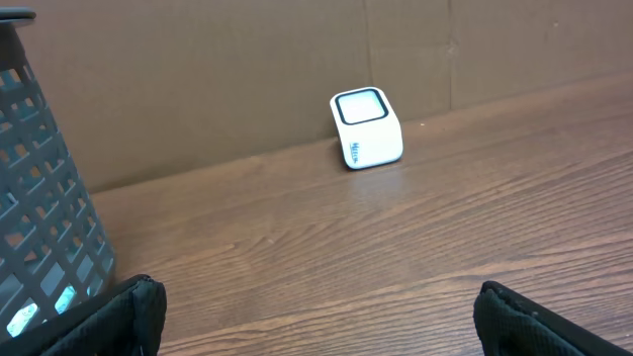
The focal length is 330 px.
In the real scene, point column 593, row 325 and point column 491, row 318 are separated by twenty-three centimetres, point to point.
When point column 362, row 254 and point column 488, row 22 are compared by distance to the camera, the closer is point column 362, row 254.
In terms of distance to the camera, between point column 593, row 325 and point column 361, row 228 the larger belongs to point column 361, row 228.
